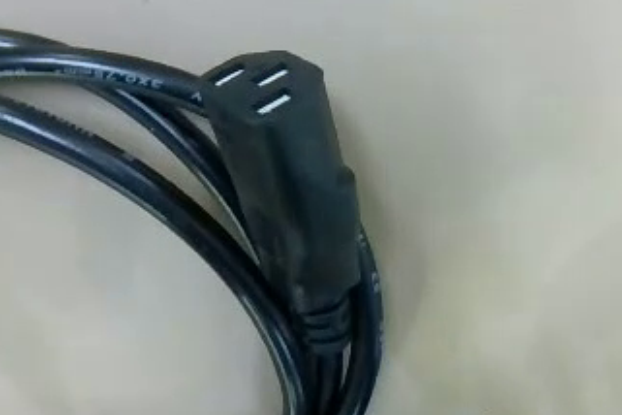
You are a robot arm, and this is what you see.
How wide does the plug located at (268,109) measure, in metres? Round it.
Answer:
0.02m.
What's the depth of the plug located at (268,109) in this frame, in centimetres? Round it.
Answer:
10cm.
